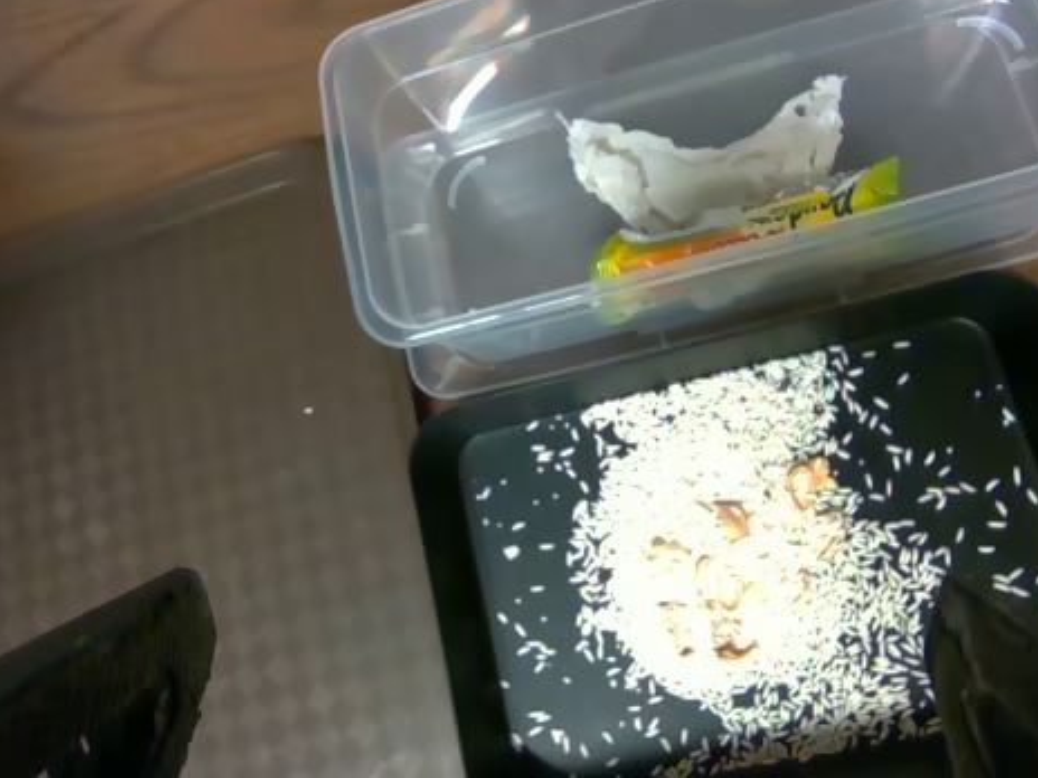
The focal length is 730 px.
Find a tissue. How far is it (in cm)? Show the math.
Location: (701, 155)
Opposite edges: (583, 185), (839, 140)
Size in pixels = √((839 − 583)² + (185 − 140)²) = 260 px
Physical size ≈ 11.6 cm
Depth = focal length × physical size / size in pixels = 730 × 11.6 / 260 = 32.6 cm
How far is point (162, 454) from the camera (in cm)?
37.4
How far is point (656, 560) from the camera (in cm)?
32.7
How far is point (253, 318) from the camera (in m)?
0.380
